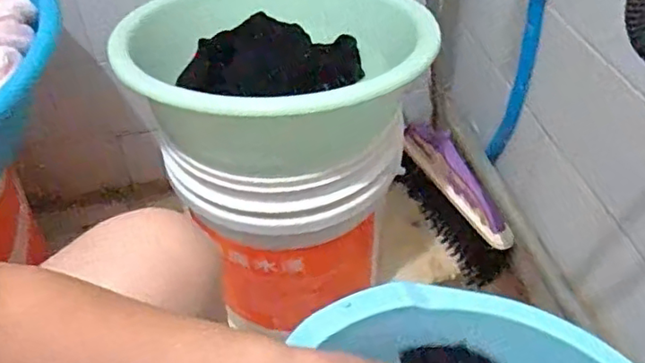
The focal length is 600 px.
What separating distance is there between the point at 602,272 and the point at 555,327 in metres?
0.237

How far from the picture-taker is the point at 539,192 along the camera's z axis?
2.690 feet

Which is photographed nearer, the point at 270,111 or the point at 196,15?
the point at 270,111

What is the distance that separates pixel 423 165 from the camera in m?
0.983

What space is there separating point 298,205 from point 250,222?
6.3cm

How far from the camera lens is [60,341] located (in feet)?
1.197

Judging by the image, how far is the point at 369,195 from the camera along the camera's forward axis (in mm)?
709

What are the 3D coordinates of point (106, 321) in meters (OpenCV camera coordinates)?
(-0.134, 0.085, 0.378)

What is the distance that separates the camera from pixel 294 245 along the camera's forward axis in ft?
2.371

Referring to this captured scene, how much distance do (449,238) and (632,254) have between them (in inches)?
16.19

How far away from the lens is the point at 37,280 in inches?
14.28

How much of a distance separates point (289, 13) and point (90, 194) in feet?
1.208

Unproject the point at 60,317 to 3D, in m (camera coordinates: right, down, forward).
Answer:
(-0.158, 0.081, 0.366)

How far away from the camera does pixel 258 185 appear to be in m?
0.646

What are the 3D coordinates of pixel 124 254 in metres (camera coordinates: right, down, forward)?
(-0.157, 0.057, 0.480)

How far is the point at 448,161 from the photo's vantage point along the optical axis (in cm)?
96.1

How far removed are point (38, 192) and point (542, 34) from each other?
0.662 metres

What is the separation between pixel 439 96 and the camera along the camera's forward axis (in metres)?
0.928

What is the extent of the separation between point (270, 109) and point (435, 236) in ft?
1.933
